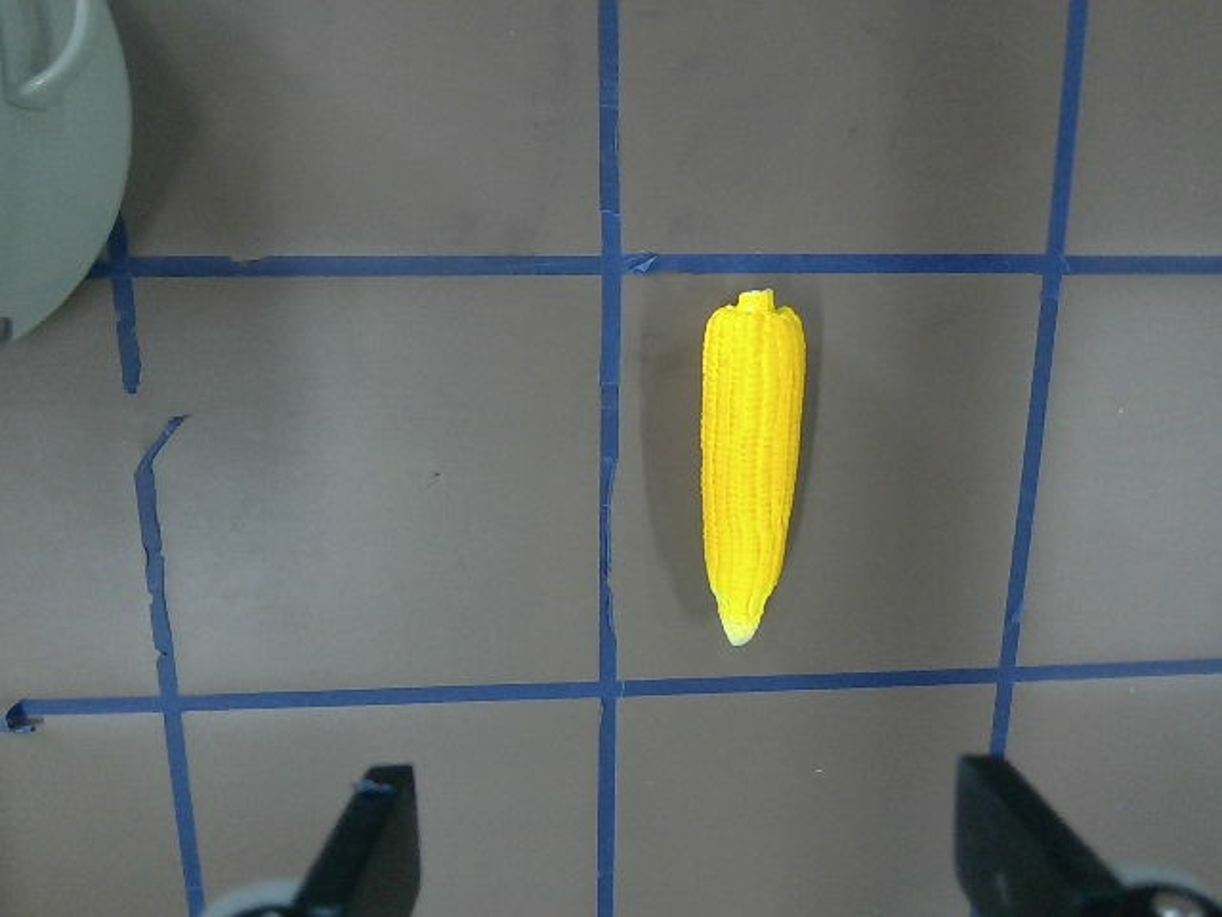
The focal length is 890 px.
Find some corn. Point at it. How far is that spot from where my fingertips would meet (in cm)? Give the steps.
Where the fingertips would meet: pixel (680, 781), depth ≈ 16.0 cm
Corn: pixel (753, 339), depth ≈ 42.4 cm
Forward = object depth − fingertip depth = 42.4 − 16.0 = 26.4 cm
Right of the fingertips ≈ 5.5 cm
Down from the fingertips ≈ -11.6 cm
Straight-line distance = √(forward² + right² + down²) = √(26.4² + 5.5² + (-11.6)²) = 29.4 cm
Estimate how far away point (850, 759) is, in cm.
53.3
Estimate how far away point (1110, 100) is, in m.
0.451
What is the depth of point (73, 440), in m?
0.454
